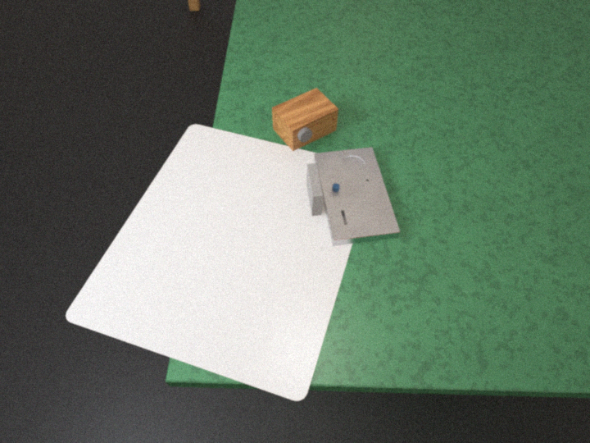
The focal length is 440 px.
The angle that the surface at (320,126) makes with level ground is 90°.
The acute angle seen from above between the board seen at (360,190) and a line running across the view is 82°.
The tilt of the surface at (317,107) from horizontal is 0°.
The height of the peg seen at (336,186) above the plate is 0.8 centimetres.
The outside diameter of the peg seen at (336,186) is 1.3 centimetres.
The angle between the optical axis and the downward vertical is 34°.
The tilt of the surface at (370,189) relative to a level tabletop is 0°.
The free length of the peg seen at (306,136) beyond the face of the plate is 0.9 centimetres.
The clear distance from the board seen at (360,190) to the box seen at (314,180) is 0.6 centimetres.
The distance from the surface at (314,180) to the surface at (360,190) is 8.8 centimetres.
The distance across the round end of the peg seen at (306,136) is 2.7 centimetres.
